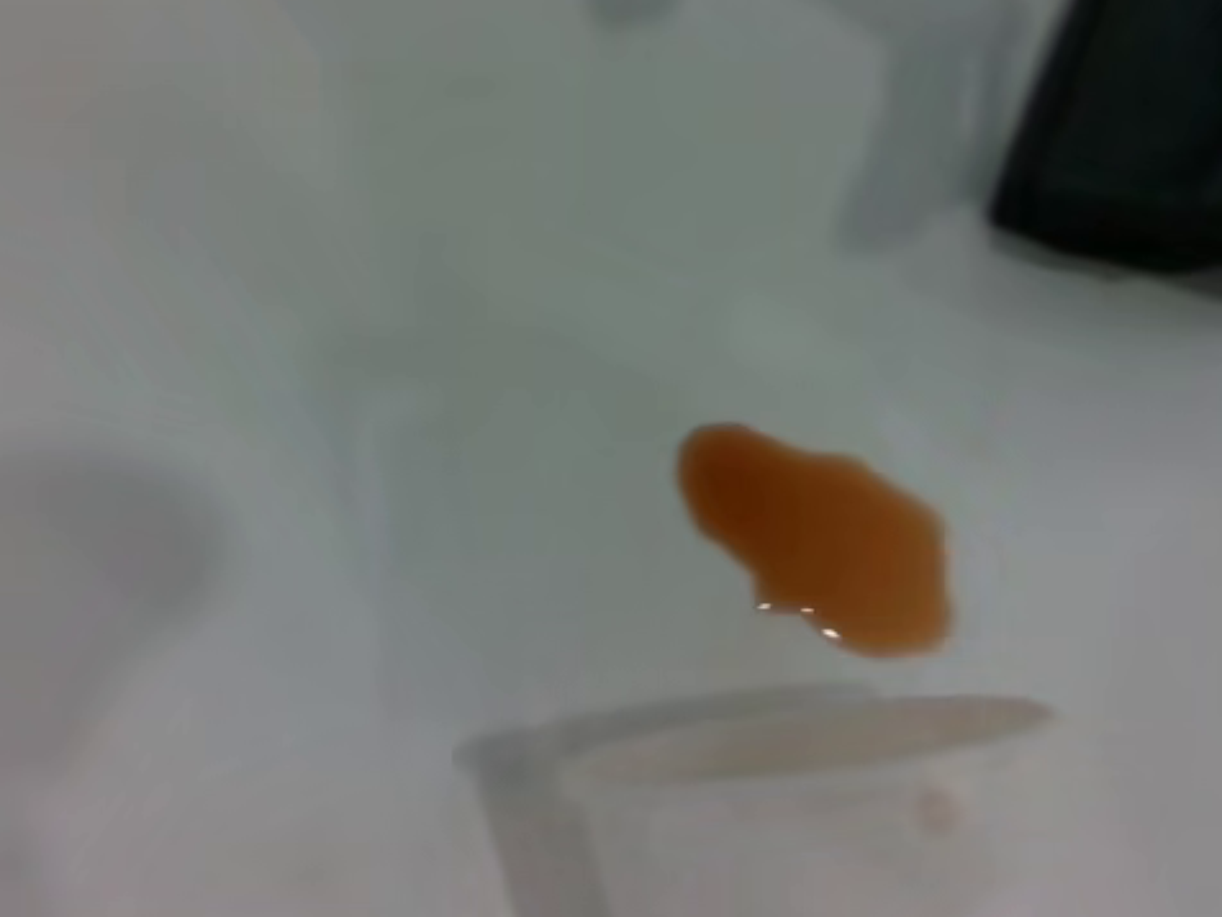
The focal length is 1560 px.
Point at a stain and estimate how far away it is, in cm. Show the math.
Position in the image: (817, 538)
Endpoints: (675, 469), (950, 602)
Span in pixels = sqrt((950 - 675)^2 + (602 - 469)^2) = 305 px
Real span ≈ 5.5 cm
Distance from the camera = focal length * real span / span in pixels = 1560 * 5.5 / 305 = 28.1 cm
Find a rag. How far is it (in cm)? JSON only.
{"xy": [1215, 93], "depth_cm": 30.1}
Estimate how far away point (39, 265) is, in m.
0.265
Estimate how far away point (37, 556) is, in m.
0.251
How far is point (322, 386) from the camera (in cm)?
26.9
